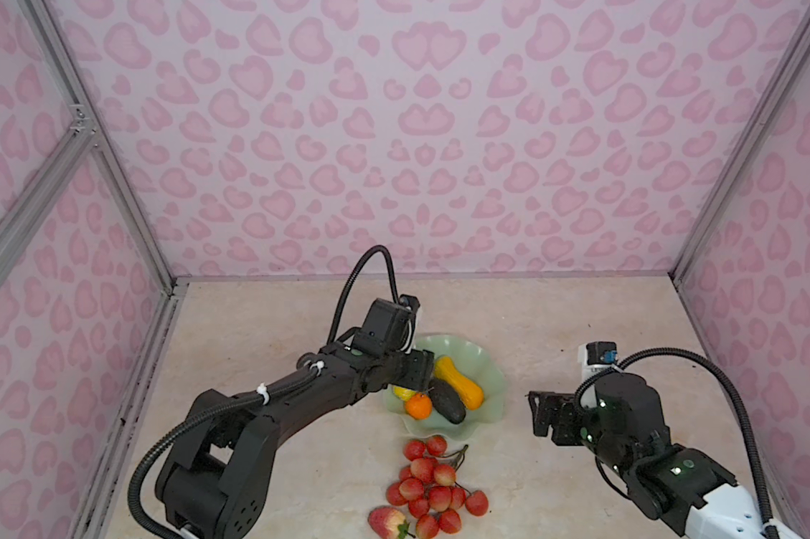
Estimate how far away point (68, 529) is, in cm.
91.6
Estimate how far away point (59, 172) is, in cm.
84.2
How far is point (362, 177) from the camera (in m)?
1.075
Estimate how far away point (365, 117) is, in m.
0.984
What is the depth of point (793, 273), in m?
0.936
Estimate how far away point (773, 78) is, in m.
0.920
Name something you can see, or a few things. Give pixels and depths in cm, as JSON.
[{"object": "red fake strawberry", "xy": [391, 524], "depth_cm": 83.4}, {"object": "red fake grape bunch", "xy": [427, 487], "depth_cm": 86.7}, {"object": "diagonal aluminium frame bar", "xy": [5, 233], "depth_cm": 74.7}]
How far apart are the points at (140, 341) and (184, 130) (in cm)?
46.8
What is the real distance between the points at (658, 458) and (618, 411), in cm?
6.6
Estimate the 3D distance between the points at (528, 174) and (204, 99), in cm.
62.5
